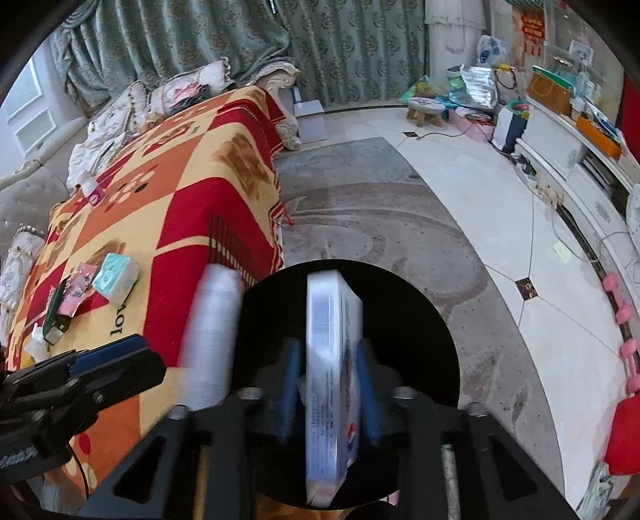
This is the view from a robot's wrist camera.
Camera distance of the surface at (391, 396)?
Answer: 3.0 inches.
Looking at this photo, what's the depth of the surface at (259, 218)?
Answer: 16.6 inches.
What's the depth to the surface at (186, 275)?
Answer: 8.6 inches.
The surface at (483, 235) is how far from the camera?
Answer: 30.6 inches.
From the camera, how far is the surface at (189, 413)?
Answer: 2.5 inches.
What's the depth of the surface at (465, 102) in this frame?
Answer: 44.4 inches.
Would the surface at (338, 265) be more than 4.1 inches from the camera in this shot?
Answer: Yep.
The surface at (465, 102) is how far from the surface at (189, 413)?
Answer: 77.2 inches.
